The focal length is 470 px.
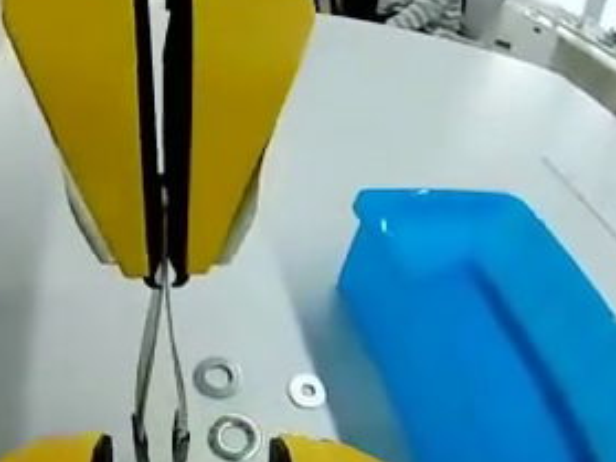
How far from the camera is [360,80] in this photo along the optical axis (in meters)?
0.514

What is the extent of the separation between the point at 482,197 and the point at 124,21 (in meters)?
0.232

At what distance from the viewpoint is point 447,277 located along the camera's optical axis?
0.881ft

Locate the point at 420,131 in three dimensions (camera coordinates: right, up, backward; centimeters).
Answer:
(11.2, 9.4, -43.9)

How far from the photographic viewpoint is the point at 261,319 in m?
0.212

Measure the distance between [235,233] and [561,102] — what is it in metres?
0.904

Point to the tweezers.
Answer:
[146, 376]

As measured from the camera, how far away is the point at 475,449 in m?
0.142

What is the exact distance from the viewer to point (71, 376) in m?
0.159

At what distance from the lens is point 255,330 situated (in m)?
0.205

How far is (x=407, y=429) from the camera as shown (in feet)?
0.596

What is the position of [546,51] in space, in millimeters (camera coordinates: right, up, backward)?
(1659, 1146, -2676)

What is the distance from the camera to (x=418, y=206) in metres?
0.235

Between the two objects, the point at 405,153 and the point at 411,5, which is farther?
the point at 411,5

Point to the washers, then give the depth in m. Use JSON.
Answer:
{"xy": [235, 443], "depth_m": 0.161}

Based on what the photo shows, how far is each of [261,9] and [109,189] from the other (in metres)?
0.036

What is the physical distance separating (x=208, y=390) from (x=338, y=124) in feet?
0.923

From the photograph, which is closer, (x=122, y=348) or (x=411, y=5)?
(x=122, y=348)

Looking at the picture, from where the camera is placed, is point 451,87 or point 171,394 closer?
point 171,394
